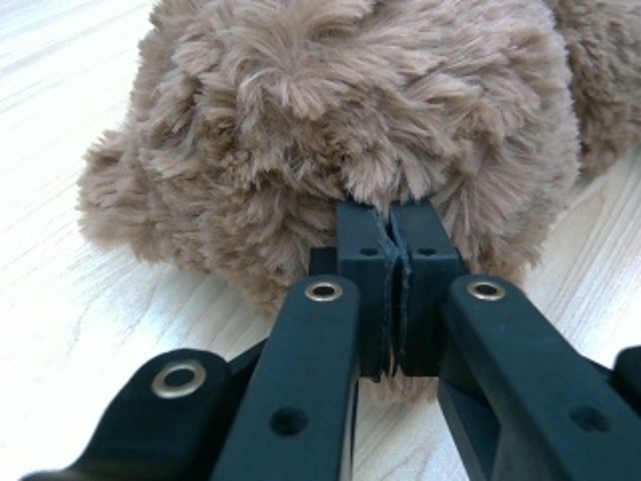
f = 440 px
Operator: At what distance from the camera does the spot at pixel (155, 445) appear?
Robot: 51 millimeters.
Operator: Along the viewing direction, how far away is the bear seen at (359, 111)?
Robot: Somewhere near 100 millimeters.
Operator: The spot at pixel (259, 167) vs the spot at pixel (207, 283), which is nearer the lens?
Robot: That's the spot at pixel (259, 167).
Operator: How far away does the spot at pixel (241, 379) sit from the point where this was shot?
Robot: Approximately 68 millimeters.
